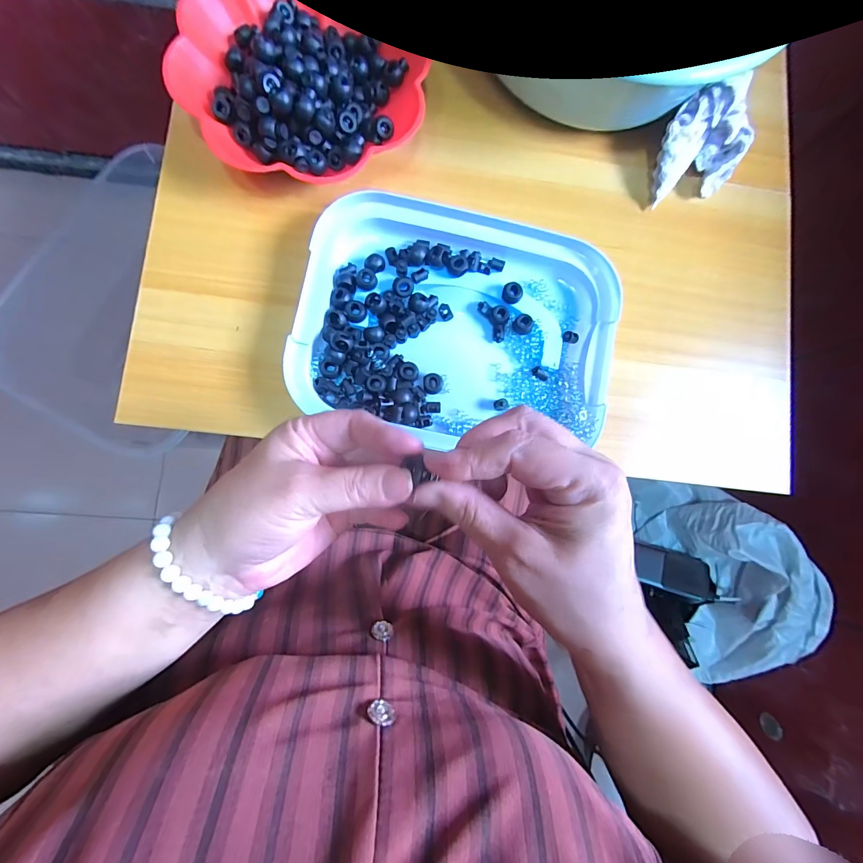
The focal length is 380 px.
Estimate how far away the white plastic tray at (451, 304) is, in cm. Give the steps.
Endpoints: (299, 295), (610, 368)
Actual size ≈ 27.6 cm
Apparent size = √((610 − 299)² + (368 − 295)²) = 319 px
Depth = focal length × actual size ÷ apparent size = 380 × 27.6 ÷ 319 = 32.9 cm
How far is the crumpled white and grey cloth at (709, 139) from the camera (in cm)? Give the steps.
Endpoints: (742, 73), (655, 207)
Actual size ≈ 15.0 cm
Apparent size = √((742 − 655)² + (207 − 73)²) = 160 px
Depth = focal length × actual size ÷ apparent size = 380 × 15.0 ÷ 160 = 35.6 cm
